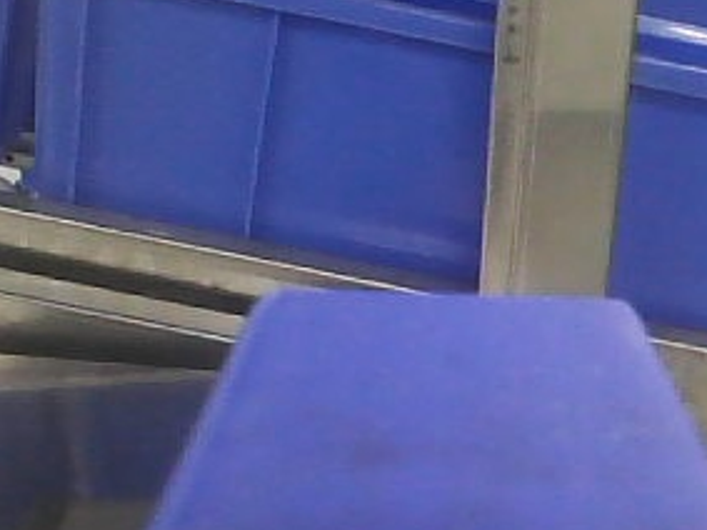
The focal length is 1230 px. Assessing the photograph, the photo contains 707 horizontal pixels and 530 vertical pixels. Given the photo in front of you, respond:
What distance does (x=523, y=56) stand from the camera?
57.0 cm

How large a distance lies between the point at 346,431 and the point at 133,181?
62.2 cm

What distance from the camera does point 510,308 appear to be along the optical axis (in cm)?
11.6

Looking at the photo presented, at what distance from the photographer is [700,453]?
90 millimetres

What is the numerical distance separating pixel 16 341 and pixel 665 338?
34.7cm

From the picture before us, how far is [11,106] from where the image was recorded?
0.766m

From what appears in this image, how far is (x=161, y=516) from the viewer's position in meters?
0.083

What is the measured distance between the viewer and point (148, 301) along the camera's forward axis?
67.7cm

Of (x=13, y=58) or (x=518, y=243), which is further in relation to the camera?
(x=13, y=58)

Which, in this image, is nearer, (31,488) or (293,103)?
(31,488)

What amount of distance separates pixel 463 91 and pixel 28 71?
10.96 inches

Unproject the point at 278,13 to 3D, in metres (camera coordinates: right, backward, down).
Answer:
(-0.039, -0.647, -0.131)

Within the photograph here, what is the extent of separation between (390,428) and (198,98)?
597 millimetres

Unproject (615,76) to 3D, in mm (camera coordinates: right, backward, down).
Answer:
(120, -561, -87)

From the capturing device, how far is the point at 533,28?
0.563m

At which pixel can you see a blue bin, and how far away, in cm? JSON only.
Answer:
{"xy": [336, 113], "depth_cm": 66.8}

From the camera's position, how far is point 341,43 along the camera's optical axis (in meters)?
0.651

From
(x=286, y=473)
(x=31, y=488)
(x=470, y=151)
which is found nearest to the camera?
(x=286, y=473)
